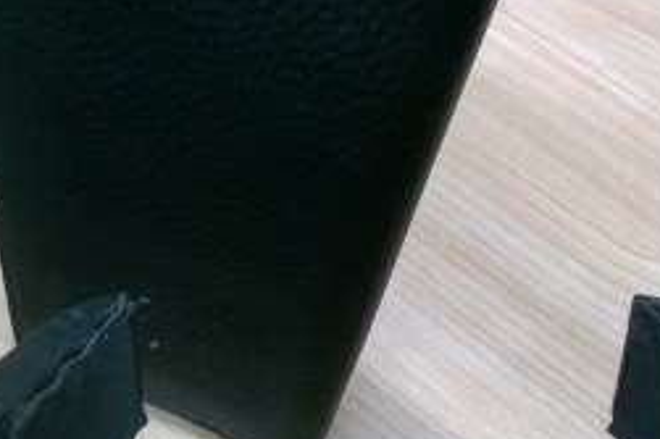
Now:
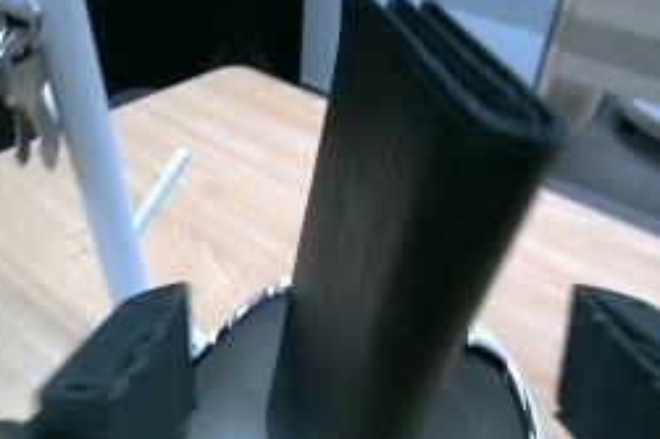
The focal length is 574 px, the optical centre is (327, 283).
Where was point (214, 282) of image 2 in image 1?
out of view
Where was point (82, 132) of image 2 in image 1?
out of view
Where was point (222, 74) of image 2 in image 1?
out of view
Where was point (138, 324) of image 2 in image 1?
on the gripper
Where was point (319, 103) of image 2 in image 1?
out of view
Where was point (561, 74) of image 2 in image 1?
out of view
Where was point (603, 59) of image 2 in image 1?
out of view
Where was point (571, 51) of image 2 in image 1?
out of view
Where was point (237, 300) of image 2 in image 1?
out of view
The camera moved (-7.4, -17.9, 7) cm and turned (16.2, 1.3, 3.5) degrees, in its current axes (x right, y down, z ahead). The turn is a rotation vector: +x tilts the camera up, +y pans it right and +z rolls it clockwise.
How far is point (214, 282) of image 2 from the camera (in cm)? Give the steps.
Same point in image 1: out of view, so can't triangulate
Estimated depth ≈ 37.5 cm
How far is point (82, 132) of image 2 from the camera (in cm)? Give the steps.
Same point in image 1: out of view, so can't triangulate
Estimated depth ≈ 22.8 cm
